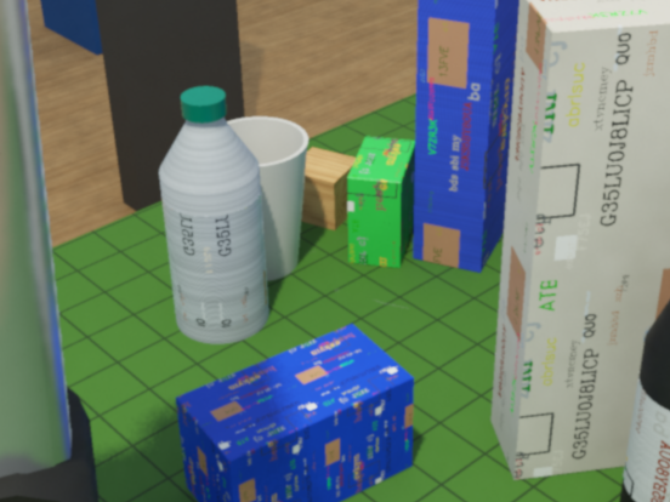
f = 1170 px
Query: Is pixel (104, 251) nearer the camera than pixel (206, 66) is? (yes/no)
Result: Yes
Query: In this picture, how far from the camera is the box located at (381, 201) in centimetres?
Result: ~90.4 centimeters
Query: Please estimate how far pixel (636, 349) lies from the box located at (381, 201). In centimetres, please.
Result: ~27.5 centimeters
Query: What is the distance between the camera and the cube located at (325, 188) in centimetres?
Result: ~96.6 centimeters
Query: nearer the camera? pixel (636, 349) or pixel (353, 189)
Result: Pixel (636, 349)
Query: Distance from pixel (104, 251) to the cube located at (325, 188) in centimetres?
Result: ~18.9 centimeters
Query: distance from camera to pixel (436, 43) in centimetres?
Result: ~83.7 centimeters
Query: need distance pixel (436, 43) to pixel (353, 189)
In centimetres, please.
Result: ~13.5 centimeters
